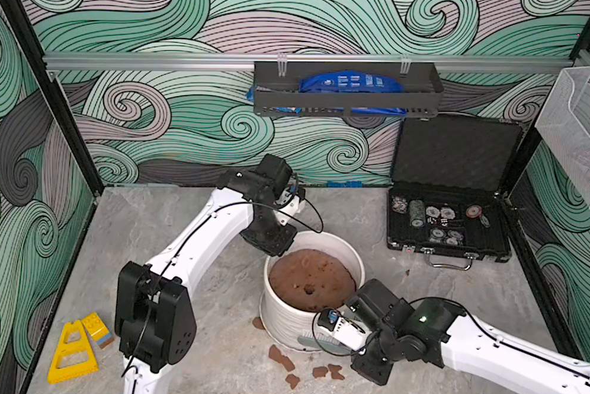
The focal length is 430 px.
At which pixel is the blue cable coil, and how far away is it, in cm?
(345, 83), 93.9 cm
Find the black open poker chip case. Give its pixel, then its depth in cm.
(449, 170), 115.2 cm
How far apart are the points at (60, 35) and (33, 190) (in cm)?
34.5
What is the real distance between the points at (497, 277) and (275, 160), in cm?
65.2
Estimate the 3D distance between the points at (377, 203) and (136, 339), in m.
0.809
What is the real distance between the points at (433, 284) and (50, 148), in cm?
98.0
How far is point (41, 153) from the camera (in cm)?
100.1
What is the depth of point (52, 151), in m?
1.038
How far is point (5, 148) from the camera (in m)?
0.868
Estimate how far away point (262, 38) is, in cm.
97.1
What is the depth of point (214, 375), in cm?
88.3
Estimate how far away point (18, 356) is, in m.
0.915
